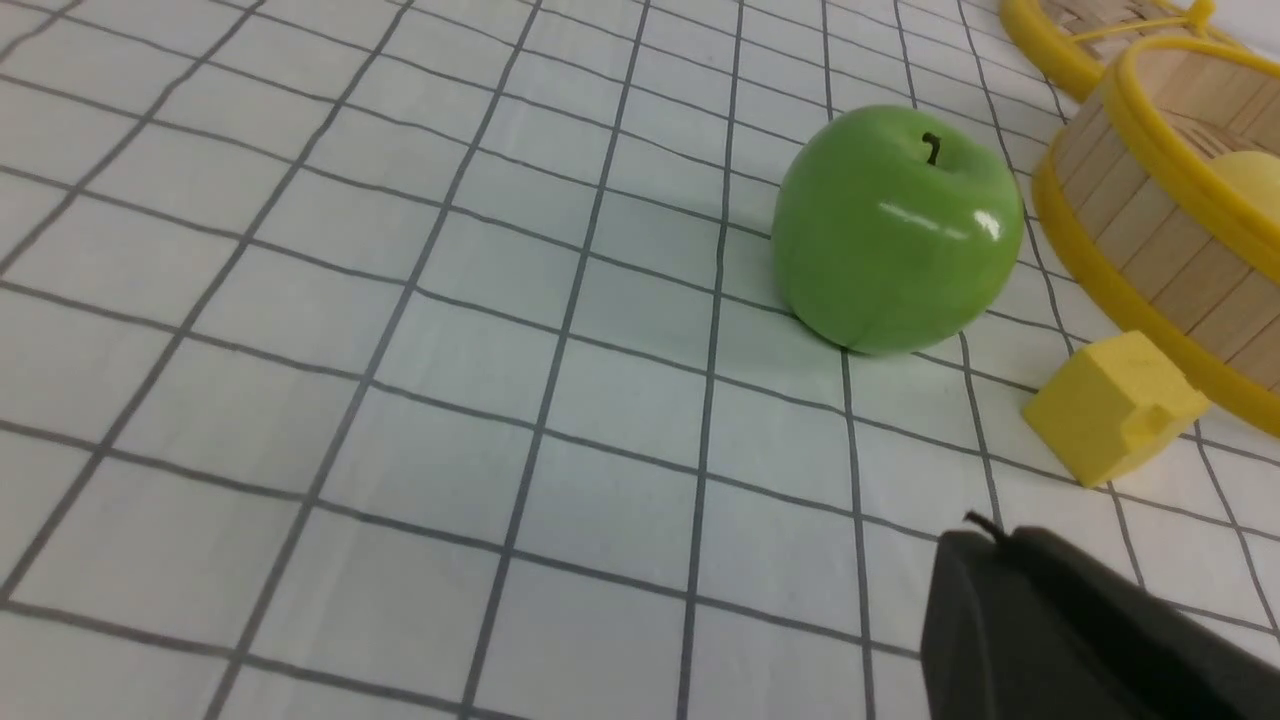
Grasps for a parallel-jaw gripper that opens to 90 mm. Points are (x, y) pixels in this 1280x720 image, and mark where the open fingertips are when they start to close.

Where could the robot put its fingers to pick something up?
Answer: [[770, 164], [1015, 305]]

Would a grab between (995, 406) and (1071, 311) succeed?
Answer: No

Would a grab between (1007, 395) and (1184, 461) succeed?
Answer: Yes

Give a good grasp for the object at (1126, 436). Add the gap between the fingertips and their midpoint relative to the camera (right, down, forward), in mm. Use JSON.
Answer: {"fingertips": [[1016, 381], [1175, 467]], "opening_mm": 59, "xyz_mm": [154, 18, 310]}

